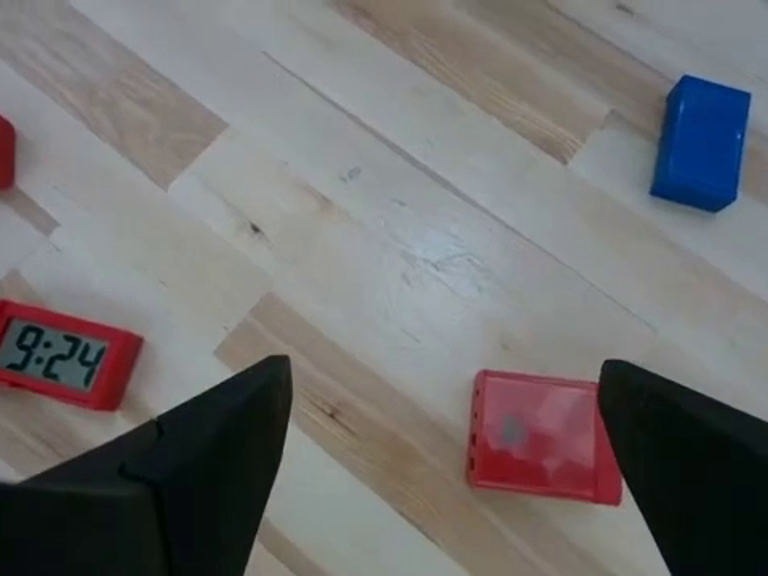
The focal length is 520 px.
Splitting the picture with one vertical line so the blue block at (706,106) and the small red block at (543,453) land on different sides, which side gets the blue block at (706,106): right or left?
a) left b) right
b
Which of the small red block at (543,453) or the blue block at (706,106) would come nearer the other if slid rightward in the camera's view?
a) the small red block b) the blue block
a
